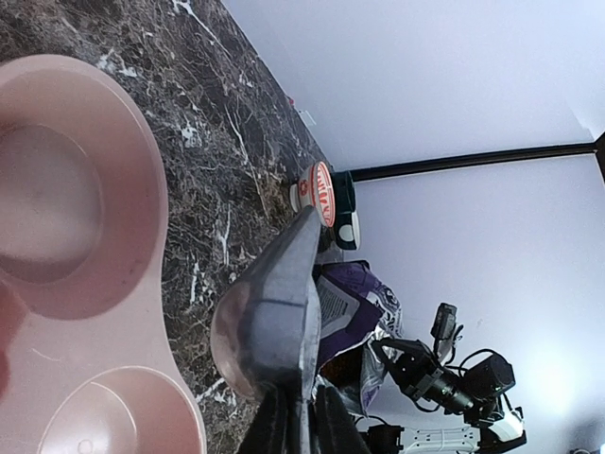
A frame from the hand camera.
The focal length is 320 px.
Query: For this image, determine the depth of the spot at pixel [114, 38].
Result: 204 mm
Query: From the camera's viewpoint, is the spot at pixel [113, 383] closer in than the spot at pixel [406, 290]? (Y/N)
Result: Y
Query: Guess how far the spot at pixel [330, 90] is from the lens.
Result: 646 mm
Query: Measure the straight-line distance from the spot at pixel [114, 38] to the spot at pixel [30, 219].
Result: 161 mm
Query: Report the depth value at the spot at pixel [351, 181].
Result: 681 mm
Query: Estimate the camera's range to the spot at pixel [411, 140].
Result: 858 mm
Query: The spot at pixel [30, 219] is how far from the camera?
Result: 141 mm
